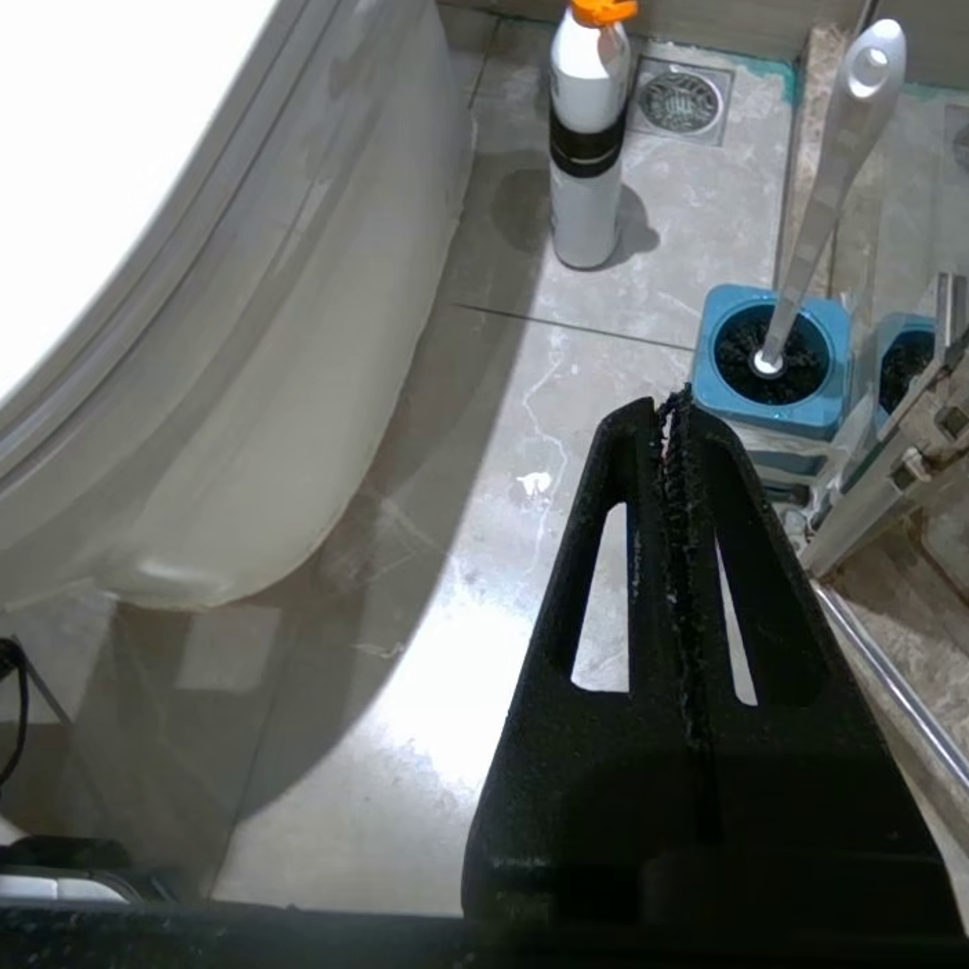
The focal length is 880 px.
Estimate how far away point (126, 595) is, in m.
0.64
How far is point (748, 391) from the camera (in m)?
0.60
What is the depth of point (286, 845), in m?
0.65
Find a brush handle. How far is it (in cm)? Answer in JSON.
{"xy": [867, 80], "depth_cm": 36.0}
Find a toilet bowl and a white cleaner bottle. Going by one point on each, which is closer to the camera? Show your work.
Toilet bowl: pixel (69, 228), depth ≈ 31.6 cm
White cleaner bottle: pixel (591, 49), depth ≈ 59.9 cm
Depths: 31.6 < 59.9
Answer: toilet bowl
